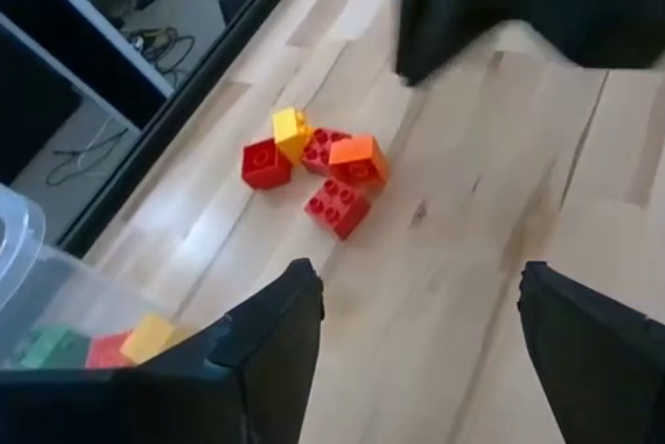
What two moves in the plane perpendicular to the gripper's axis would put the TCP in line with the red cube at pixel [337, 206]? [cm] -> In the gripper's own frame, pointing the fingers straight at the red cube at pixel [337, 206] calls for a shift of 4.1 centimeters to the left and 5.0 centimeters down.
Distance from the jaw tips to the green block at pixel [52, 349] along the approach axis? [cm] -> About 8.6 centimeters, forward only.
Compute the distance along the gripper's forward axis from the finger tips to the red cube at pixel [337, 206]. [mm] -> Still 185 millimeters.
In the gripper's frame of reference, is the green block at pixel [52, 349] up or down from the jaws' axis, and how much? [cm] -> The TCP, moving up or down in the gripper's frame to center on the green block at pixel [52, 349], needs to go 9.1 centimeters down.
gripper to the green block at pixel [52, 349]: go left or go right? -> left
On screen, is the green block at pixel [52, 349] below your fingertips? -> Yes.
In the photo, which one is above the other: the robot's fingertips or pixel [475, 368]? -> The robot's fingertips appear above pixel [475, 368] in the photo.
